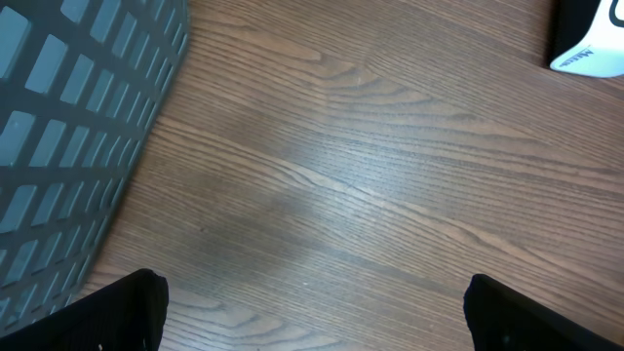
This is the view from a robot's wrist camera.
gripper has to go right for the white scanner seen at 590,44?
Yes.

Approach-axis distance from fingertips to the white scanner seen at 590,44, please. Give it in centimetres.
About 27.1 centimetres.

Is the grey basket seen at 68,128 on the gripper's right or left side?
Left.

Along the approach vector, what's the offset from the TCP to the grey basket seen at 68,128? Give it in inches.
About 3.8 inches.

